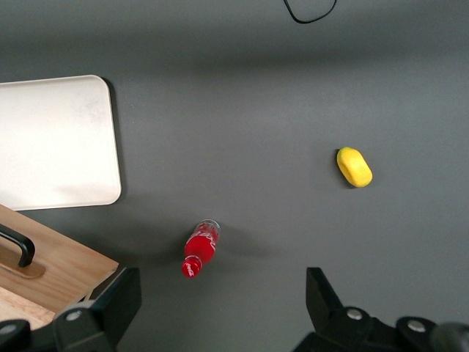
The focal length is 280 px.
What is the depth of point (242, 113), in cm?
58.5
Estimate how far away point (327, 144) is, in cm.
58.7
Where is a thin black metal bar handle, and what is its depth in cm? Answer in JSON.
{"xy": [28, 249], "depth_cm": 34.4}
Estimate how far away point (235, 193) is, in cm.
60.4
